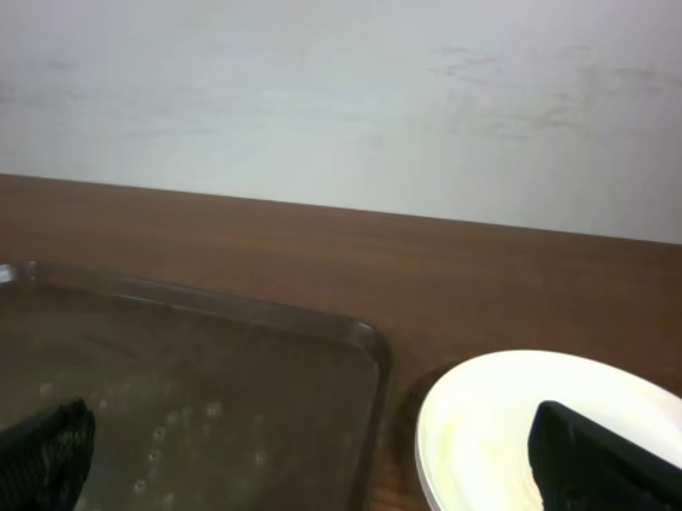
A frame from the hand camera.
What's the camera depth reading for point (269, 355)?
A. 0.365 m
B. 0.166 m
A
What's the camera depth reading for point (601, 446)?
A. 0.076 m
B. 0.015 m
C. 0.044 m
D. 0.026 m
A
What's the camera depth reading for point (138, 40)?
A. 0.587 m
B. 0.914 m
A
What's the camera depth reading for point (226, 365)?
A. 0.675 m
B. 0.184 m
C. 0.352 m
C
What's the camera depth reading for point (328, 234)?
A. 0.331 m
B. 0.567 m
B
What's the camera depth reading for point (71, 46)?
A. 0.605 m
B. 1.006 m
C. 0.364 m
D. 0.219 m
A
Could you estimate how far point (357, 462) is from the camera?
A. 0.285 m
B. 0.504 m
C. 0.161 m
A
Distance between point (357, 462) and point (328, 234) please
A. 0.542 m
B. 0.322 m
B
